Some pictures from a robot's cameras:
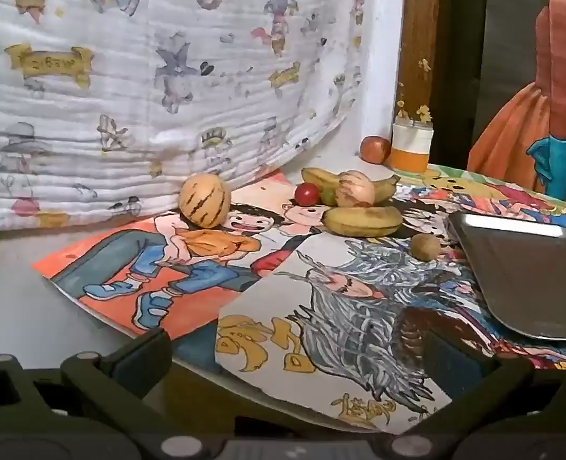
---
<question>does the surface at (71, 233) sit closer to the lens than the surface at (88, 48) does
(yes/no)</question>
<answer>No.</answer>
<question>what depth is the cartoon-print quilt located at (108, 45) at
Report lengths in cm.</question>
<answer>25.6</answer>
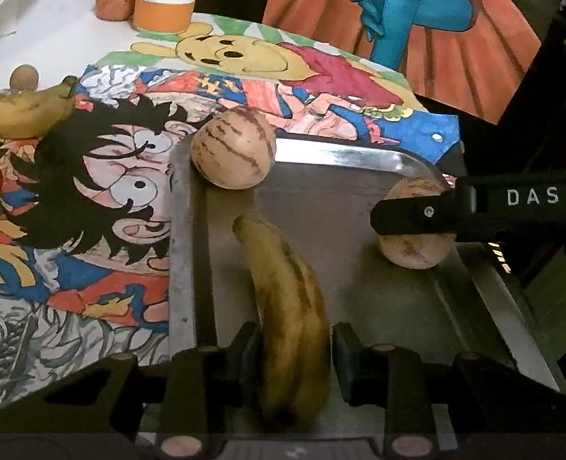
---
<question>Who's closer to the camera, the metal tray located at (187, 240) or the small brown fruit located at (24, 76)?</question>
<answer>metal tray</answer>
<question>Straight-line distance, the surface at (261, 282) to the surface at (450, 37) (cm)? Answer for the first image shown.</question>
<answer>93.2</answer>
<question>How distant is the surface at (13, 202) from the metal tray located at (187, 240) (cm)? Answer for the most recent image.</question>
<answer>11.2</answer>
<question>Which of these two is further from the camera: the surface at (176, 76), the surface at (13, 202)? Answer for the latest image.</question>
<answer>surface at (176, 76)</answer>
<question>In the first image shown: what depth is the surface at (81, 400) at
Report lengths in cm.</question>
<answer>7.5</answer>
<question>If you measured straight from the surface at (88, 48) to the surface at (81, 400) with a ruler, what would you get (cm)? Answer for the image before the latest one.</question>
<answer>26.0</answer>
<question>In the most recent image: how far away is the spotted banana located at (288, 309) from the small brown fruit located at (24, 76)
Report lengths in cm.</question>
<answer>30.5</answer>
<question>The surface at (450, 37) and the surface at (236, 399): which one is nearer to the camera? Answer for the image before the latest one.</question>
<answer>surface at (236, 399)</answer>
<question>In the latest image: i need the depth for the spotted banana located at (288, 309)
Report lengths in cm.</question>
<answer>13.7</answer>
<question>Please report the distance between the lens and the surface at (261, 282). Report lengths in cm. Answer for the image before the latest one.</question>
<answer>29.1</answer>
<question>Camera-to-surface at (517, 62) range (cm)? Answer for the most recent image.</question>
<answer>71.4</answer>
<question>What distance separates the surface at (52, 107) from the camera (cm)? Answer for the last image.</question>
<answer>21.6</answer>
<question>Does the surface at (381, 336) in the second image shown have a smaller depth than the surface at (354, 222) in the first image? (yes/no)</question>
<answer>Yes.</answer>
